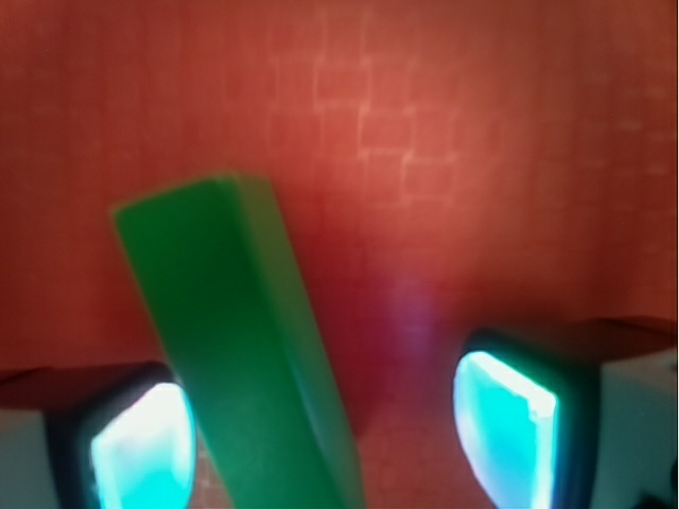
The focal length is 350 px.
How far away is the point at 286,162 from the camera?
8.2cm

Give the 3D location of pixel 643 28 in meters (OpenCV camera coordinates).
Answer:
(0.082, -0.059, 0.075)

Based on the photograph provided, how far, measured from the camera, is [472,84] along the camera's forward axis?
0.259ft

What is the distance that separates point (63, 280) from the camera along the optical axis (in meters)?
0.087

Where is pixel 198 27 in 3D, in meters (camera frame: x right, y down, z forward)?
(-0.029, -0.054, 0.077)

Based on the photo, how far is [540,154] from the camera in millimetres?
81

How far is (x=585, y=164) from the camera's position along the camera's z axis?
81 mm

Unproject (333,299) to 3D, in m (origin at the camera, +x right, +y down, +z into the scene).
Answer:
(0.003, 0.010, 0.087)

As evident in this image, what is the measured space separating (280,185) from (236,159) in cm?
1.2

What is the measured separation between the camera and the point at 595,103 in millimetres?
79

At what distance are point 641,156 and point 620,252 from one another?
2.5 centimetres

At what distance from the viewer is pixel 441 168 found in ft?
0.269

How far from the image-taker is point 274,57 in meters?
0.079

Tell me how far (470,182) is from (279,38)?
0.183 ft

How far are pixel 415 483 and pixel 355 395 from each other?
0.033 m

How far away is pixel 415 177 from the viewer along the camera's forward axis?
82 millimetres

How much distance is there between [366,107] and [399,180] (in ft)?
0.061

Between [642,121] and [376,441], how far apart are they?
108 millimetres
